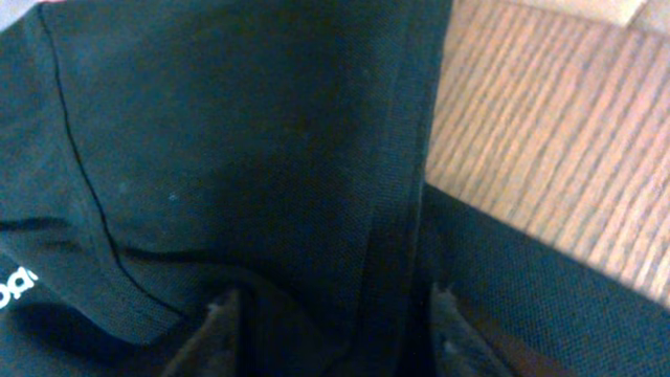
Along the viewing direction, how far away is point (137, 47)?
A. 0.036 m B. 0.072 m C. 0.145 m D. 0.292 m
C
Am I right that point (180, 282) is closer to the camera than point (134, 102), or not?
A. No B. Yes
B
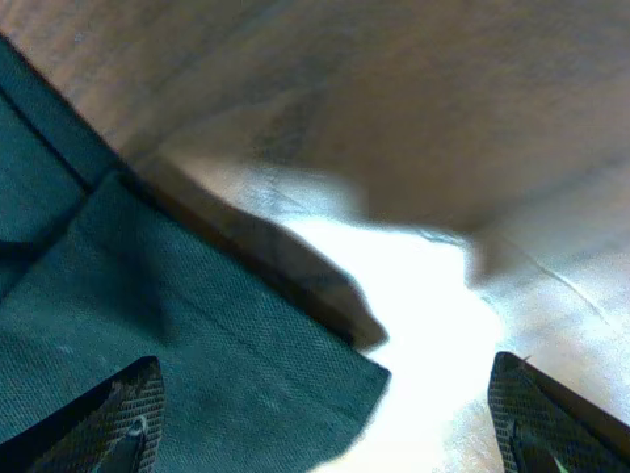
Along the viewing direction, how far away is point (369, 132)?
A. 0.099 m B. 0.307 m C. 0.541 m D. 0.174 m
A
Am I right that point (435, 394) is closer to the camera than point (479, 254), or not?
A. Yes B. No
B
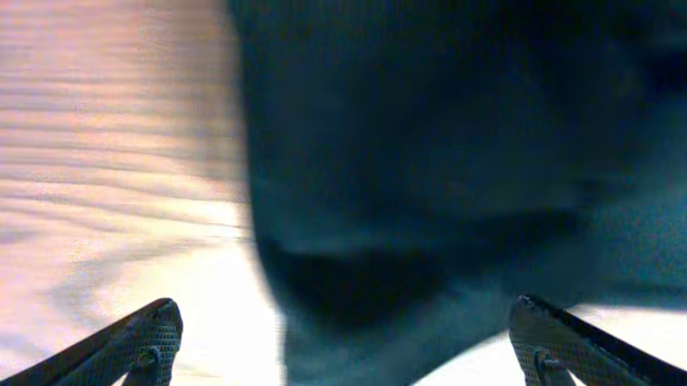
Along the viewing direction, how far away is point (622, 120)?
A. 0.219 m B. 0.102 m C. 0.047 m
B
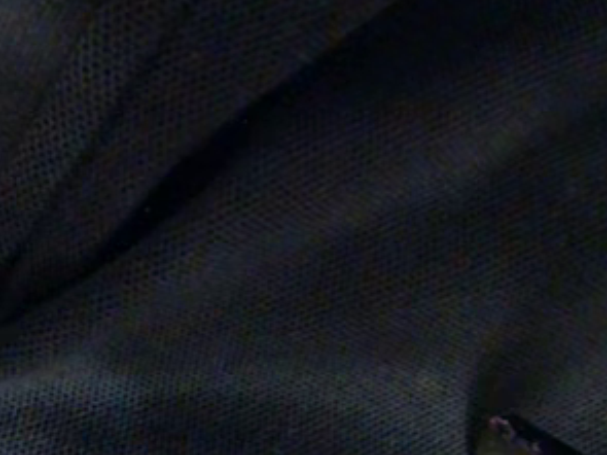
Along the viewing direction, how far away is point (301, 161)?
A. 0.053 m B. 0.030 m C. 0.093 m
C
